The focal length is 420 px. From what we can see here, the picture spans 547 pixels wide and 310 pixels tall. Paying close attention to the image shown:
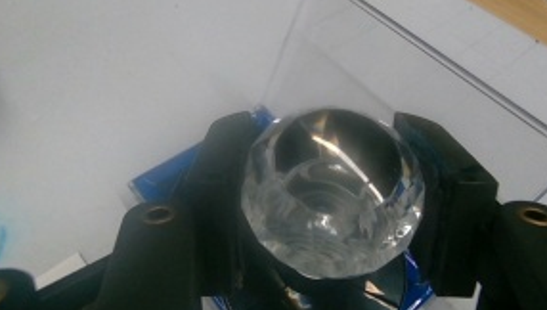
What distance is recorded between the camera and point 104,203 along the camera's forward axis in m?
0.22

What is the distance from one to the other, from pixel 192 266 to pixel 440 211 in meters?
0.05

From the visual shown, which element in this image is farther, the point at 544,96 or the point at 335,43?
the point at 544,96

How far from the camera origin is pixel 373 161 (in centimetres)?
8.8

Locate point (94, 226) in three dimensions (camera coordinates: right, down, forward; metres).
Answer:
(-0.091, 0.036, 0.216)

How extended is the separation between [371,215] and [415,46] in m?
0.11

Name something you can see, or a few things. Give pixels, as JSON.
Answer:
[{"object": "clear faceted knob", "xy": [331, 188]}]

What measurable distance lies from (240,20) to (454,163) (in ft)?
0.87

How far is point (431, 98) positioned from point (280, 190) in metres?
0.11

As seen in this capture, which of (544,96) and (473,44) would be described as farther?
(473,44)

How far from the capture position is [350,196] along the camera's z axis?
85mm

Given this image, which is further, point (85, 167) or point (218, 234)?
point (85, 167)

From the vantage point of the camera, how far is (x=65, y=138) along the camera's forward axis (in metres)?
0.25

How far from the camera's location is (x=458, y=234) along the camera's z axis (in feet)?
0.26

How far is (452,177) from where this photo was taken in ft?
0.25

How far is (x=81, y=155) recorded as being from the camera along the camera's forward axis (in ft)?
0.79

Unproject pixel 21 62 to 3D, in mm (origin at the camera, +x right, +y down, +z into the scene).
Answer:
(-170, -63, 283)

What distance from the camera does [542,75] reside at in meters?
0.29
